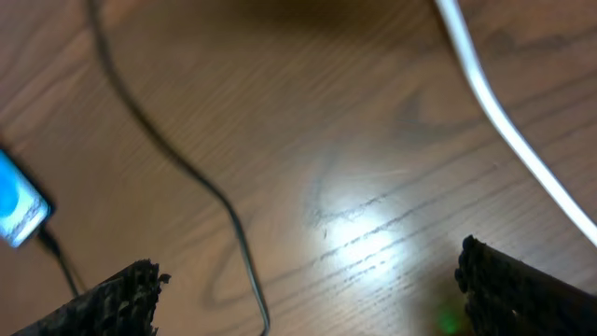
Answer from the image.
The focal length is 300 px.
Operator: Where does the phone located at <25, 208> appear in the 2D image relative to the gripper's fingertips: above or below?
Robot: above
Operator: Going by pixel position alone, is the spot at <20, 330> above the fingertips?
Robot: no
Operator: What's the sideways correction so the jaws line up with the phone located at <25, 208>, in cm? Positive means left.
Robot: 26
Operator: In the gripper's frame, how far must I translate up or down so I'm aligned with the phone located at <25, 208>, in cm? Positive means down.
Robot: 9
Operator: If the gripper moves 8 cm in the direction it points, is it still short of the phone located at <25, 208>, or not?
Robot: yes
